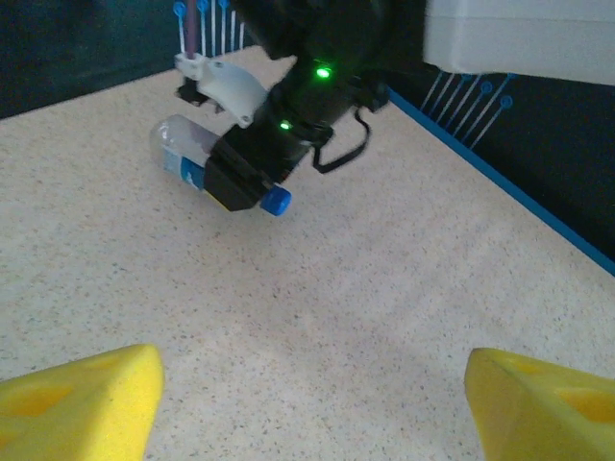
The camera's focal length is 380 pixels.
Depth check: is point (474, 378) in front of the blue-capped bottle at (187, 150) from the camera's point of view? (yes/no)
yes
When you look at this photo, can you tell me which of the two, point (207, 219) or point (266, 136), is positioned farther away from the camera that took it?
point (207, 219)
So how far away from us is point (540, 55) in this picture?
about 17.3 centimeters
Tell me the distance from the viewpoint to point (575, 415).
about 6.0 centimeters
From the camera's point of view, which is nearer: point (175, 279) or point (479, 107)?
point (175, 279)
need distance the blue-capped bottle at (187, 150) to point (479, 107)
about 45.0 centimeters
